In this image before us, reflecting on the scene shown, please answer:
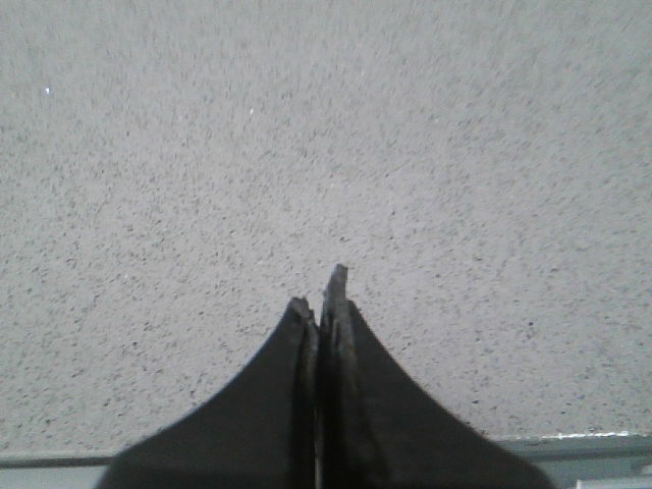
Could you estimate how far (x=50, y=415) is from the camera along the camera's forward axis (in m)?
0.290

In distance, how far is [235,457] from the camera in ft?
0.188

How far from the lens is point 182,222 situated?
0.354 m

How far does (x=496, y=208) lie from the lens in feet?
1.127

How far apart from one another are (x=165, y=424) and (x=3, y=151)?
0.267 m

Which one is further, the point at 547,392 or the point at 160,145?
the point at 160,145

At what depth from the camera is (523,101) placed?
15.51 inches

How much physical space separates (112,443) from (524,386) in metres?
0.231

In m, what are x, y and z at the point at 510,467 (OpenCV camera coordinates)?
(0.022, 0.029, 0.060)

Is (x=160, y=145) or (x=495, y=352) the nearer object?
(x=495, y=352)

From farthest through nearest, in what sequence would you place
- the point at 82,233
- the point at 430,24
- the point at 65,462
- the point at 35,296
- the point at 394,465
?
the point at 430,24 → the point at 82,233 → the point at 35,296 → the point at 65,462 → the point at 394,465

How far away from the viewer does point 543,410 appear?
0.274 meters

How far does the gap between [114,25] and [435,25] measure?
299mm

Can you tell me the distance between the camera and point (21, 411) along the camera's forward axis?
0.292 meters

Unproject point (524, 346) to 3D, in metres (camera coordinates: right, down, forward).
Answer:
(0.115, 0.073, 0.293)

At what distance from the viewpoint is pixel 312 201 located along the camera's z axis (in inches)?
14.03

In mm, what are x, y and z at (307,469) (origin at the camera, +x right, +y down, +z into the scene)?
(-3, 38, 78)

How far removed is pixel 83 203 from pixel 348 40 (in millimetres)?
259

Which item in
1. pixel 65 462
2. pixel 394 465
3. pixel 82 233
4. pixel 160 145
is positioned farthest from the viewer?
pixel 160 145

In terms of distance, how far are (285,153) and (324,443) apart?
0.998ft

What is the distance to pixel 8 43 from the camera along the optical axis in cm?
47.4

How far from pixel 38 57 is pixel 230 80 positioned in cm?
18.7

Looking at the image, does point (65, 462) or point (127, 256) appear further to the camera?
point (127, 256)
